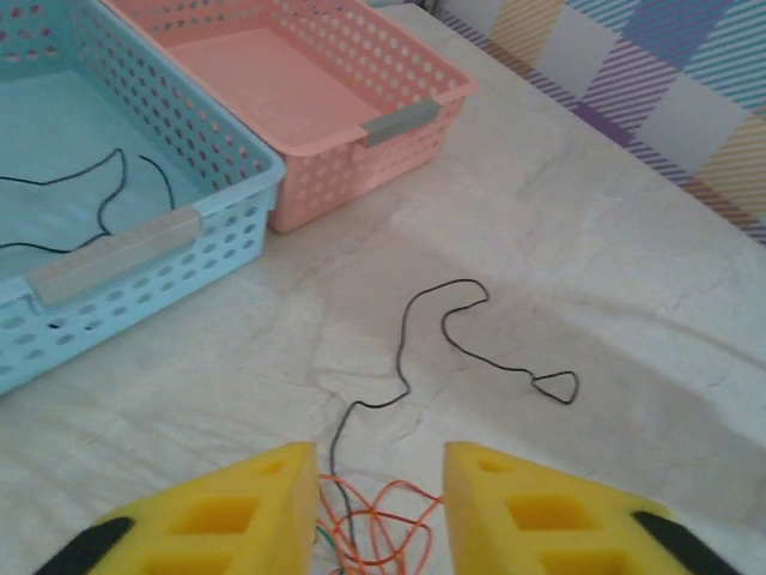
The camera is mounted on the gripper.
Estimate the left/right move needed to align the gripper with the blue basket located at (89,92). [cm] Format: JSON Count right as positive.
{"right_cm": -24.5}
What's the remaining forward stroke to the pink basket located at (357,102), in cm? Format: JSON
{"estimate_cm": 44.7}
Determine the axial distance between the fingertips and the blue basket located at (89,92). [cm] Format: JSON
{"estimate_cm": 36.4}
Sideways and up-down adjustment to point the claw at the pink basket located at (357,102), in cm? Format: JSON Count right and up as positive.
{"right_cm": -1.9, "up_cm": 3.3}
